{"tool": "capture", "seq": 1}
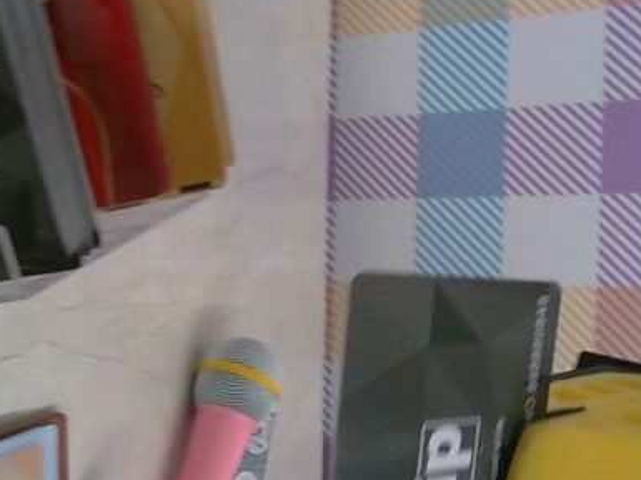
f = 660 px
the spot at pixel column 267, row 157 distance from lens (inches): 20
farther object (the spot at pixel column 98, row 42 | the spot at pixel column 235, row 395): spot at pixel column 235, row 395
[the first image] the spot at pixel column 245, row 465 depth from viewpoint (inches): 17
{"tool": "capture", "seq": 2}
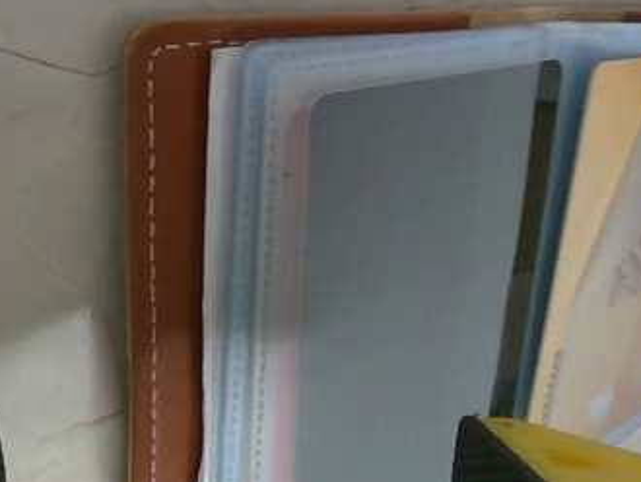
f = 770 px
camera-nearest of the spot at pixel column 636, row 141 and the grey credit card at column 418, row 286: grey credit card at column 418, row 286
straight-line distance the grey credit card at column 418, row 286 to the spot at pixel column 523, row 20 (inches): 2
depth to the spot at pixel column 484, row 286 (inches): 5
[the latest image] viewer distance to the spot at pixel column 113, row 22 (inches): 3
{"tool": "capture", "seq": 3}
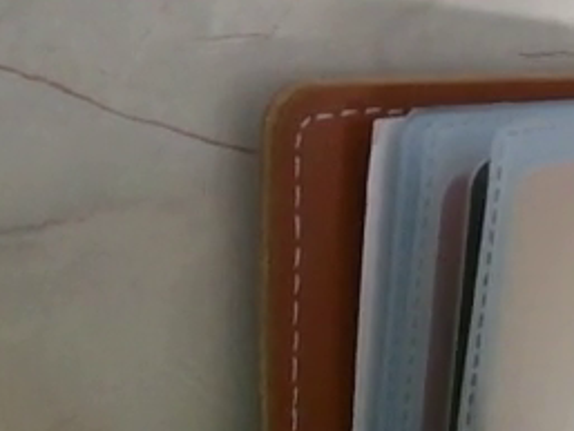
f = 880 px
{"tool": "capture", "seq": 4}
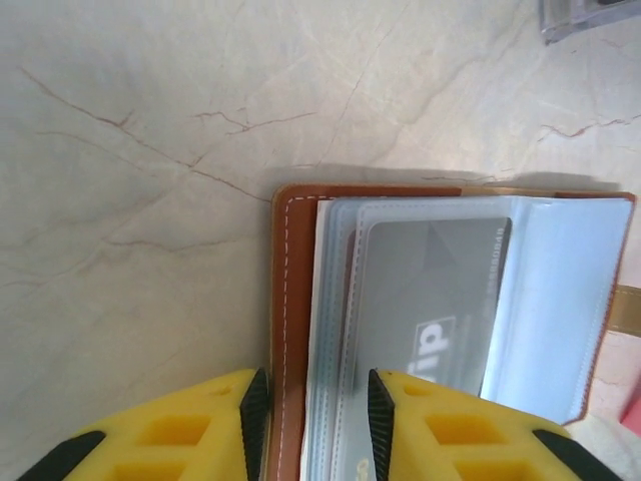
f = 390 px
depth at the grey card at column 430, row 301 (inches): 4
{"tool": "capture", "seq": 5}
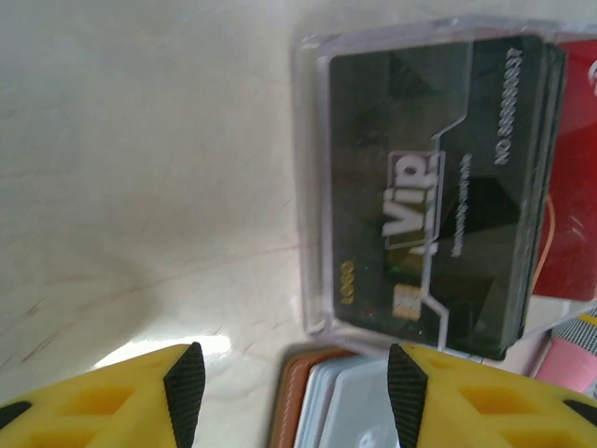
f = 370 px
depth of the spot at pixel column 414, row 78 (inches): 4
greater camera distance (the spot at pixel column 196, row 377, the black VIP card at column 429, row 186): black VIP card at column 429, row 186
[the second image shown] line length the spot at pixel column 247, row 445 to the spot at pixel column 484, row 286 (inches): 2
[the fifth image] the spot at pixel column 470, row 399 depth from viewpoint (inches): 3
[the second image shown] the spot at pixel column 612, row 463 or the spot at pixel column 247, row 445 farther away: spot at pixel column 247, row 445
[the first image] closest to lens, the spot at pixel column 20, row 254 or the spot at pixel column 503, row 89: spot at pixel column 20, row 254
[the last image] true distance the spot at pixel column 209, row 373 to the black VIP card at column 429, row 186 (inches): 4
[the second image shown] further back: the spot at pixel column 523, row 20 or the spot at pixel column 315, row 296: spot at pixel column 523, row 20
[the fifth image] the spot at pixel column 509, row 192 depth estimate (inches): 4
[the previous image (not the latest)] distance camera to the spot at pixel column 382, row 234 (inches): 4
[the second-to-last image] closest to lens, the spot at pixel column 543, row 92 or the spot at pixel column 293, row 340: spot at pixel column 293, row 340
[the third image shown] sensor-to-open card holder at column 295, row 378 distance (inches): 4
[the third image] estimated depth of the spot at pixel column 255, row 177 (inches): 4
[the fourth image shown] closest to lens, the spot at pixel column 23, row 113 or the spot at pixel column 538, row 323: spot at pixel column 23, row 113
